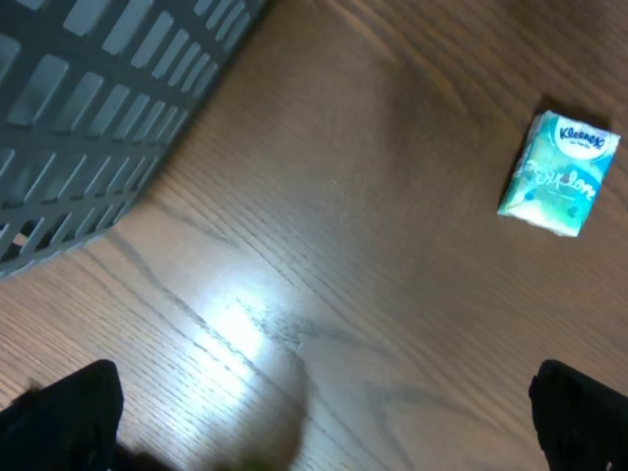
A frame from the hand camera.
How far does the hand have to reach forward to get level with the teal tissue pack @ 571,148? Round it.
Along the gripper's pointing direction, the teal tissue pack @ 571,148 lies ahead of the fingertips by 21 centimeters.
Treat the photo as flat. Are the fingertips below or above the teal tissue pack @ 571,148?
In the photo, the fingertips are below the teal tissue pack @ 571,148.
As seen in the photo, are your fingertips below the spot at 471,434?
No.
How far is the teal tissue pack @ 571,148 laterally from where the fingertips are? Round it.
Measured sideways from the fingers, the position of the teal tissue pack @ 571,148 is 17 centimeters right.
